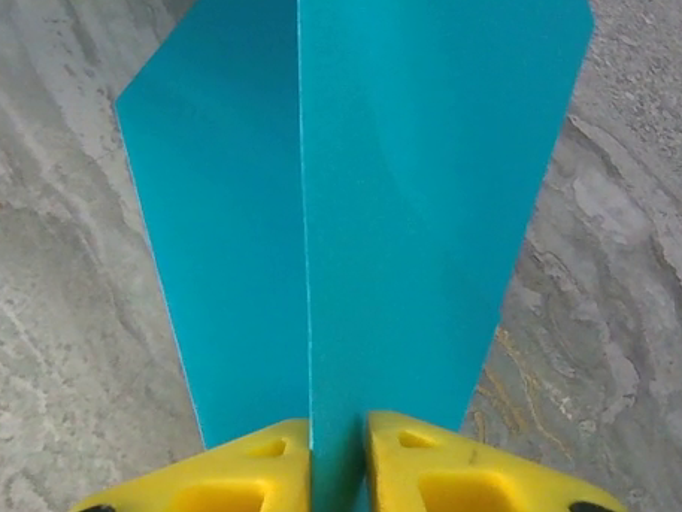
How far does point (506, 426) sit from point (251, 281)?
A: 3.0 cm B: 6.5 cm C: 1.4 cm
Answer:
B
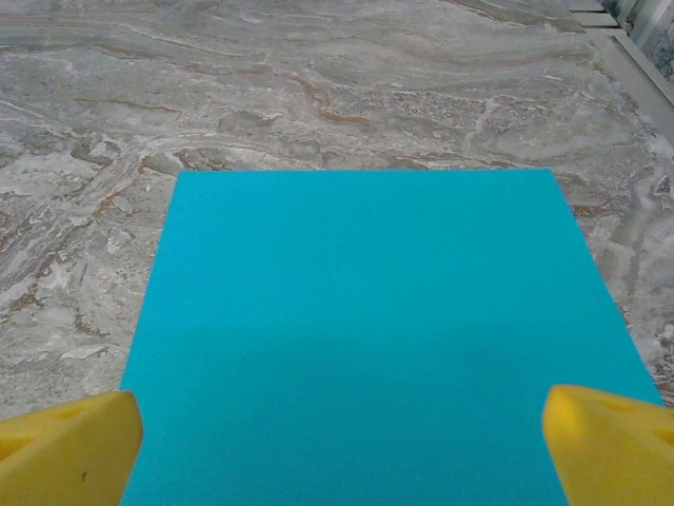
How far does point (459, 176) sit from point (353, 357)?
A: 7.9 cm B: 5.5 cm C: 11.5 cm
Answer:
C
